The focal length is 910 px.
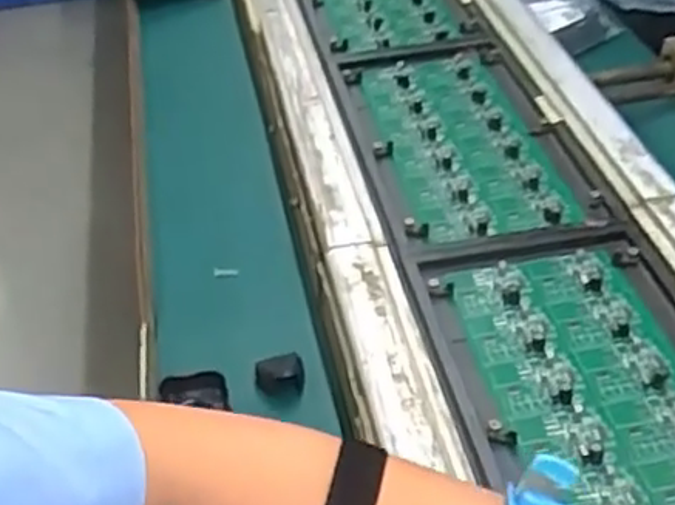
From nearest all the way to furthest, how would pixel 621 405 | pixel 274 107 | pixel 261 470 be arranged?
pixel 261 470 < pixel 621 405 < pixel 274 107

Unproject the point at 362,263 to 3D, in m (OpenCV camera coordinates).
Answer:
(0.019, 0.008, 0.706)

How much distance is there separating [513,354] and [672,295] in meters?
0.131

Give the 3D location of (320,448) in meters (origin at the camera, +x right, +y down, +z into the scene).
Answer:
(-0.007, 0.083, 0.385)

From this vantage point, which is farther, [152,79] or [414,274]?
[152,79]

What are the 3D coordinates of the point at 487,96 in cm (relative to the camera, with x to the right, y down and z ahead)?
(14.5, -15.1, 89.2)

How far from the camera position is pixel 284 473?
1.229ft

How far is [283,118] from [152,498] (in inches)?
23.28

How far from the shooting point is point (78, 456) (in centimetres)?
33.7

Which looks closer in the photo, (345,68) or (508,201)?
(508,201)

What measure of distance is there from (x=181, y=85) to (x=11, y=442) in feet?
3.674

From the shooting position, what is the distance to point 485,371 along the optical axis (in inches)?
24.67

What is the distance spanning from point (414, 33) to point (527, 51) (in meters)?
0.137

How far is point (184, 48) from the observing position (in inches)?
52.32

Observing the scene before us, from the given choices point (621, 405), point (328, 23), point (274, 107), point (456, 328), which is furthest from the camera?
point (328, 23)

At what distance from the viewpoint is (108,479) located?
0.339 meters

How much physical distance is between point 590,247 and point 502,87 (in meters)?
0.245

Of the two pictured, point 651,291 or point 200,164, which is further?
point 200,164

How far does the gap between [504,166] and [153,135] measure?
805 mm

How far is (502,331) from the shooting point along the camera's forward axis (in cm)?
65.5

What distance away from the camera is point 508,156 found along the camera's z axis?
822 mm

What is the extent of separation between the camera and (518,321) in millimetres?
662

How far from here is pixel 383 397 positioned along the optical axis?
0.602 m
